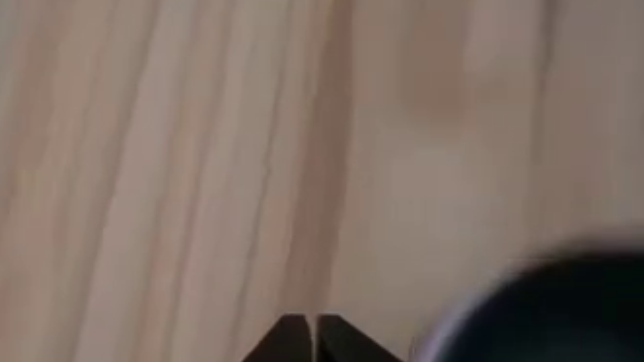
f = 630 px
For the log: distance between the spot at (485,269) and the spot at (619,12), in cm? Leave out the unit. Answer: 19.7
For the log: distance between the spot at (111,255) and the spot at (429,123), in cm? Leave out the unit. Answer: 21.5
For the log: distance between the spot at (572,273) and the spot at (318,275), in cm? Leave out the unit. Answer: 17.1
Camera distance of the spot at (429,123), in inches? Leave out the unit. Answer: 16.2
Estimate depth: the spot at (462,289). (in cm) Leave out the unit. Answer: 38.0
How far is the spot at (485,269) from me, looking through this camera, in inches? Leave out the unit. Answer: 15.1
